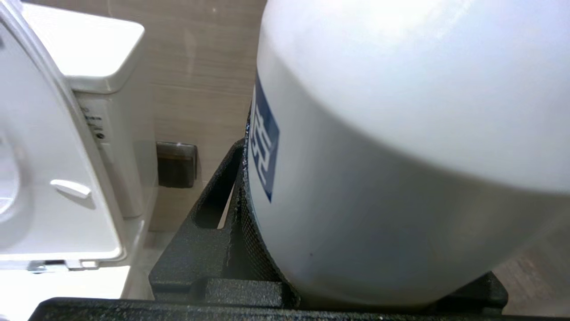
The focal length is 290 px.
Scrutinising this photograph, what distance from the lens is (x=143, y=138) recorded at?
495 millimetres

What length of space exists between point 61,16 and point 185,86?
0.244m

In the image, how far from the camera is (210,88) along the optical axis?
634 mm

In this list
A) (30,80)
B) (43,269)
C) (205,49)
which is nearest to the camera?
(30,80)

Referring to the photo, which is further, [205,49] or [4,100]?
[205,49]

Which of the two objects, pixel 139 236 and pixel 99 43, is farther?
pixel 139 236

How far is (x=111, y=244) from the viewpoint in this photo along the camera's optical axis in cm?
45.0

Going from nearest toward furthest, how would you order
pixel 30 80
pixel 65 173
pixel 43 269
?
pixel 30 80 < pixel 65 173 < pixel 43 269

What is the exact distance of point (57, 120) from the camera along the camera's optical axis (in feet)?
1.063

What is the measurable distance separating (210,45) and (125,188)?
1.034 ft

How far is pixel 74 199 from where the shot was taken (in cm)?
39.9

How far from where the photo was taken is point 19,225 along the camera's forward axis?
402mm

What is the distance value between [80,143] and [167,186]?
0.438 m

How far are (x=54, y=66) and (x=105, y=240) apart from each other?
0.271m

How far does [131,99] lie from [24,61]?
13.9cm

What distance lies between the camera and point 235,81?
62.9 cm

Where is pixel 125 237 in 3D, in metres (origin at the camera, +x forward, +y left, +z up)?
(0.470, 0.267, -0.127)

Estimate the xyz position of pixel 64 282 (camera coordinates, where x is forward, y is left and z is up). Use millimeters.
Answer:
(448, 352, -193)

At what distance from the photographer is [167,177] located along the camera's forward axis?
0.747 meters

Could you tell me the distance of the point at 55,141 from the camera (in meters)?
0.343

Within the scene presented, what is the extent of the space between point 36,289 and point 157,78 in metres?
0.424

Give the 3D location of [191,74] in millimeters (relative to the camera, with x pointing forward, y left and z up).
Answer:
(606, 202, 185)

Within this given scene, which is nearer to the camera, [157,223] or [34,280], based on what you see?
[34,280]
